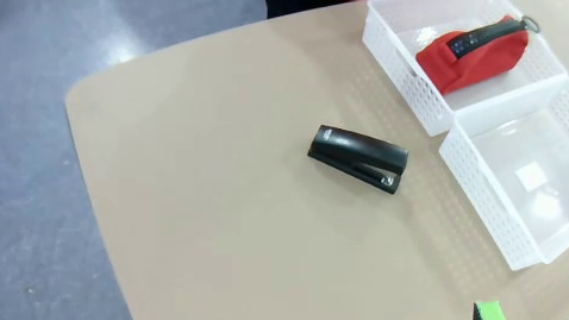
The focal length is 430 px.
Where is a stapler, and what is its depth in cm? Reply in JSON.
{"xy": [358, 157], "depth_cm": 49.8}
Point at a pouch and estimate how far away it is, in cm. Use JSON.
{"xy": [473, 51], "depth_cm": 53.7}
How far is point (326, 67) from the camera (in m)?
0.600
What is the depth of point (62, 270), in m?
1.282
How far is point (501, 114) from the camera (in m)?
0.584
